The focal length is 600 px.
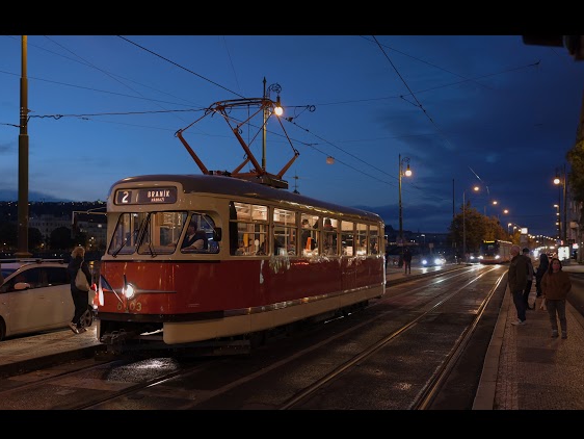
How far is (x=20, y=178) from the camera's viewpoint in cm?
1318

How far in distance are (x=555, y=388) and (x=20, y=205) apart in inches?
445

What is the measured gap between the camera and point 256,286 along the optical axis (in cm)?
972

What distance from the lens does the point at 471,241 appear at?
7522 centimetres

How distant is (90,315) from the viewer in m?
12.4

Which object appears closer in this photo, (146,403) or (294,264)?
(146,403)

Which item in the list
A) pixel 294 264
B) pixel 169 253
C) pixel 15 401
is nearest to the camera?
pixel 15 401

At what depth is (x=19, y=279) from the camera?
11.1m

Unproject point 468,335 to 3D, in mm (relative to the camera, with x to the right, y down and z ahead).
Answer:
(3657, 2407, 12579)

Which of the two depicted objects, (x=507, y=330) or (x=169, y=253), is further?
(x=507, y=330)

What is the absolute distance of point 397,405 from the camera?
6976 mm

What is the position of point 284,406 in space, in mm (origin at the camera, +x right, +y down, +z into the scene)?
(-89, 2120, 6825)

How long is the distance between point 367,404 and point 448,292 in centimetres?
1802

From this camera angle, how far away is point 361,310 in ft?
56.2

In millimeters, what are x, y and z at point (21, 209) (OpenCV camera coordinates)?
(-6084, -222, 13363)

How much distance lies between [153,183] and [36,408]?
3.71m

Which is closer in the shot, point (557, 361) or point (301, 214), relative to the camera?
point (557, 361)

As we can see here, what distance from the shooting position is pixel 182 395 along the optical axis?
24.0 ft

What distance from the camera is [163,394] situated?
24.2ft

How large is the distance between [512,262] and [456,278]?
23.3 metres

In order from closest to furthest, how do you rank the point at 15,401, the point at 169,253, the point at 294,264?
the point at 15,401 → the point at 169,253 → the point at 294,264

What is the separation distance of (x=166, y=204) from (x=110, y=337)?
6.90 ft

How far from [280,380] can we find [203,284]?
5.78 feet
